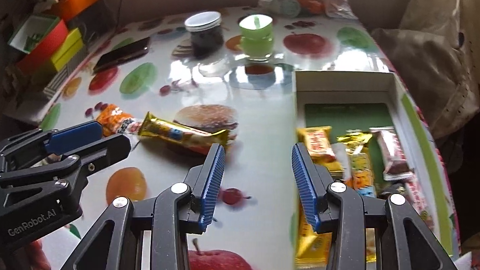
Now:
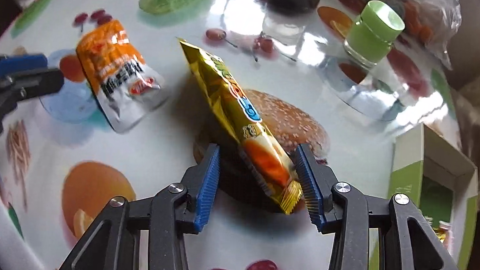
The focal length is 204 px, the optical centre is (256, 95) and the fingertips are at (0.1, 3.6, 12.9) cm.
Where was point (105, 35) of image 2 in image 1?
[108, 113]
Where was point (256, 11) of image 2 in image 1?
[187, 65]
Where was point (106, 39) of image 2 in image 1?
[109, 114]
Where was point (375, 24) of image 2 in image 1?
[247, 33]
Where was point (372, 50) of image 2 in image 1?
[259, 49]
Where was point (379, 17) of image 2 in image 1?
[245, 28]
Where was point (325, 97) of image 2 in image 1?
[244, 95]
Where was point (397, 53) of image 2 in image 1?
[296, 38]
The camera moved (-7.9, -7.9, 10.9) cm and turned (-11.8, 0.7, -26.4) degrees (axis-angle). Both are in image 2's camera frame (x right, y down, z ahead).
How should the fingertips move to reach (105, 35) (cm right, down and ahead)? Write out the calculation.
Match in image 1: (108, 113)
Lens distortion: too large to triangulate
Estimated depth ~ 14.7 cm
Right of the camera ~ -14.1 cm
Down from the camera ~ -5.6 cm
From the fingertips = (right, down, depth) - fingertips = (-14.1, -5.6, 14.7) - (0.1, 3.6, 12.9) = (-14.2, -9.2, 1.8) cm
Between the fingers? no
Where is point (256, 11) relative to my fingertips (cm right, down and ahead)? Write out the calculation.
Match in image 1: (187, 65)
Lens distortion: too large to triangulate
Estimated depth ~ 21.7 cm
Right of the camera ~ 0.0 cm
Down from the camera ~ -9.5 cm
From the fingertips = (right, down, depth) - fingertips = (0.0, -9.5, 21.7) - (0.1, 3.6, 12.9) = (-0.1, -13.1, 8.8) cm
Between the fingers? no
